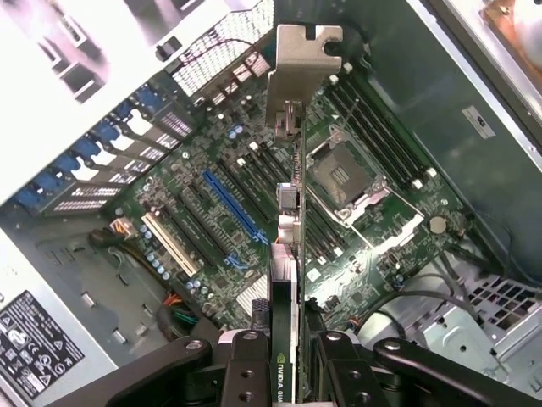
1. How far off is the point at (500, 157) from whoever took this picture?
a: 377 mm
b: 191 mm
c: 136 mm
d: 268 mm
d
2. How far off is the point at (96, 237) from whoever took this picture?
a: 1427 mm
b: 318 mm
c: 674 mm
b
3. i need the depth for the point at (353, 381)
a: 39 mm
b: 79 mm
b
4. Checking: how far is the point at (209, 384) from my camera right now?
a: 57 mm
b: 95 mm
b
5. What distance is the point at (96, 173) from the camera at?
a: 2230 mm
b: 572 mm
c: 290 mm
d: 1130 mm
c
